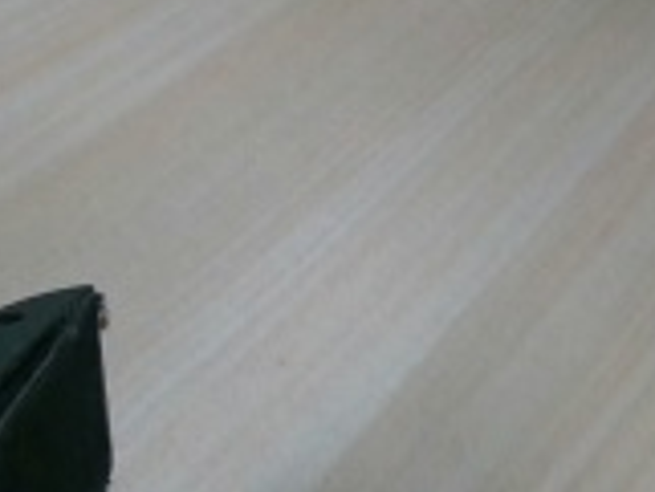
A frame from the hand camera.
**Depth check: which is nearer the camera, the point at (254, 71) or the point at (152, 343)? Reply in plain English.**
The point at (152, 343) is in front.

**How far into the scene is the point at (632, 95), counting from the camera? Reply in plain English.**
Somewhere near 0.209 metres.

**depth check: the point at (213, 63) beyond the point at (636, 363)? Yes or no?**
yes

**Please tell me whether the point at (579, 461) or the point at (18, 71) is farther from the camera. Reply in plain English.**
The more distant is the point at (18, 71).

